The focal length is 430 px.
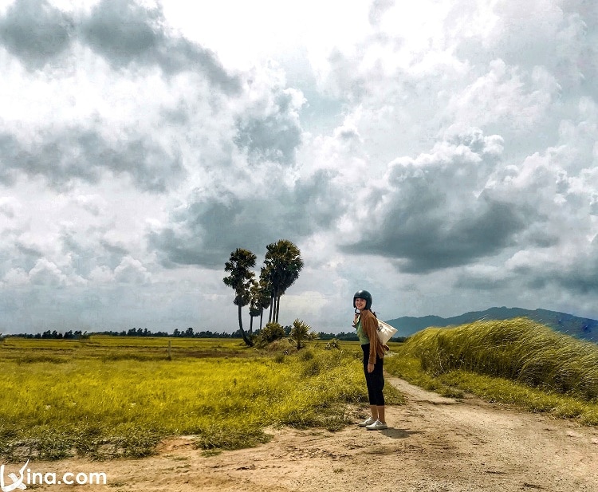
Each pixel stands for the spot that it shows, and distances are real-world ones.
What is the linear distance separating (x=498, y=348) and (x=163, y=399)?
34.8 feet

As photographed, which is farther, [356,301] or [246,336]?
[246,336]

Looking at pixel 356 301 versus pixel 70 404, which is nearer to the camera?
pixel 356 301

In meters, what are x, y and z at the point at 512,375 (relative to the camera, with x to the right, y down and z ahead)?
(6.58, 4.01, 13.42)

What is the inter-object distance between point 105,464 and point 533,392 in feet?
34.5

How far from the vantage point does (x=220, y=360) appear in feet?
94.0

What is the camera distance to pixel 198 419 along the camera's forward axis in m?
8.52

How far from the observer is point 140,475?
5.60m

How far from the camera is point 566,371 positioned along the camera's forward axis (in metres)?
12.1

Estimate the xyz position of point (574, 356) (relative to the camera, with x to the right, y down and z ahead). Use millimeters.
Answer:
(7895, 3176, 12461)

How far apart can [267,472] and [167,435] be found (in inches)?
105

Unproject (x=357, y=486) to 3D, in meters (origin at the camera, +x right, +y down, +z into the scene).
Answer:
(0.67, 2.77, 5.00)

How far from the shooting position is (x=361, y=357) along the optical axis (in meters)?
23.5

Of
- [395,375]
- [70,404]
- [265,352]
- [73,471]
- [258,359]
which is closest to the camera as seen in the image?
[73,471]

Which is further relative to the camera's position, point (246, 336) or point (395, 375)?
point (246, 336)

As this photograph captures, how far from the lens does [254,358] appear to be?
33062 mm

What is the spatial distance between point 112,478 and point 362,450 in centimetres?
343

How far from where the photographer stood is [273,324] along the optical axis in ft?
164

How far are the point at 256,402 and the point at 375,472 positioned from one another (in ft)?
17.3

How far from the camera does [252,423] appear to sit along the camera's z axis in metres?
8.26

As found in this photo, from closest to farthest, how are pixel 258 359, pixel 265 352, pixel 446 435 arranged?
pixel 446 435, pixel 258 359, pixel 265 352

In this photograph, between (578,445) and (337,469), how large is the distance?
179 inches

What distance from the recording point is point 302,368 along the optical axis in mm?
20578
